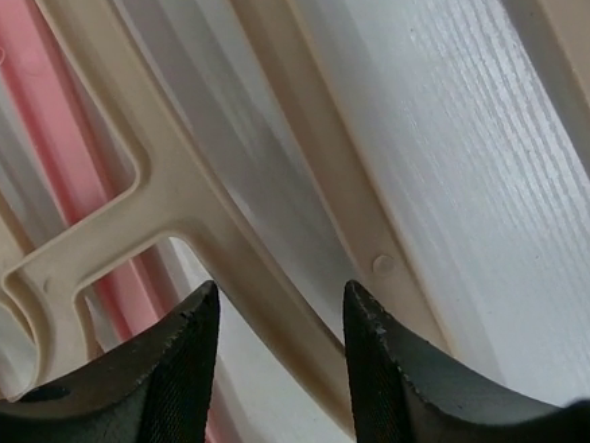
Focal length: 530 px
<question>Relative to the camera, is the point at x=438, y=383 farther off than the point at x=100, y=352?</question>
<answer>No</answer>
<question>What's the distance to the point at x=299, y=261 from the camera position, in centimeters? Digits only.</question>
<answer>15.4</answer>
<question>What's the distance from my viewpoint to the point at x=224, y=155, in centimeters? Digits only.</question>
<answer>14.7</answer>
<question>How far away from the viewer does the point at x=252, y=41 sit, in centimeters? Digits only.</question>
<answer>13.5</answer>
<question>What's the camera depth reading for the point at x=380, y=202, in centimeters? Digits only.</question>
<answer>14.5</answer>
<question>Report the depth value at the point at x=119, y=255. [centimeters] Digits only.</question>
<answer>14.1</answer>
